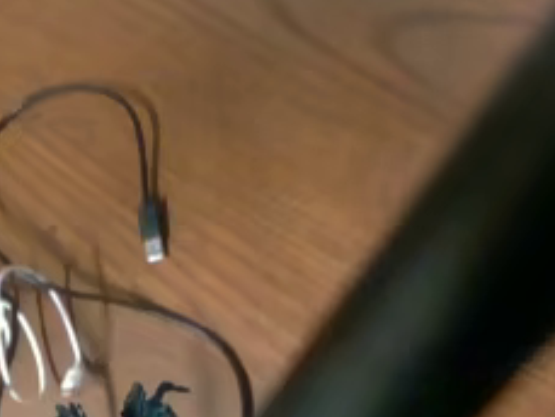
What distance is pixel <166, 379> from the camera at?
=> roughly 0.499 metres
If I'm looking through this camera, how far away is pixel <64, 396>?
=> roughly 0.503 metres
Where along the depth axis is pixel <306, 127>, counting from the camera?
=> roughly 0.546 metres
